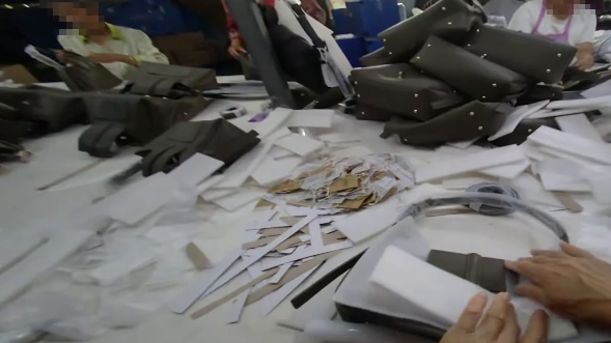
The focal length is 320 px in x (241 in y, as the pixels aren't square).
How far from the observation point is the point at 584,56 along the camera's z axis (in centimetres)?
113.3

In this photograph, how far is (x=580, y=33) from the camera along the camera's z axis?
44.65 inches

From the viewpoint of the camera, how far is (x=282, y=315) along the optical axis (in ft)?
1.463

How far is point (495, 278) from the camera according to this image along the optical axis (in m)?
0.337

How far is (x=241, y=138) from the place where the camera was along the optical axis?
0.885 meters

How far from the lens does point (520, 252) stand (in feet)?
1.225

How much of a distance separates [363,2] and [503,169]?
14.805ft

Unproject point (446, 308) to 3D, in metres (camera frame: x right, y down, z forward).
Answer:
(0.136, 0.184, 0.286)

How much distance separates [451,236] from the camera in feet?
1.447

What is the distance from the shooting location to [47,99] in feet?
5.087

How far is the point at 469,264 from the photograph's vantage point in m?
0.368

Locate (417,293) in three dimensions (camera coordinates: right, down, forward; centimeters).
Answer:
(10.8, 16.3, 29.6)

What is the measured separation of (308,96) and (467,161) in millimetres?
625

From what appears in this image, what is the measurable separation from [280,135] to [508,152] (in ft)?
1.951

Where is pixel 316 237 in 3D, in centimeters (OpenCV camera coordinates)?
(2.1, 14.8, 55.5)

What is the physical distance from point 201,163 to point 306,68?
405mm
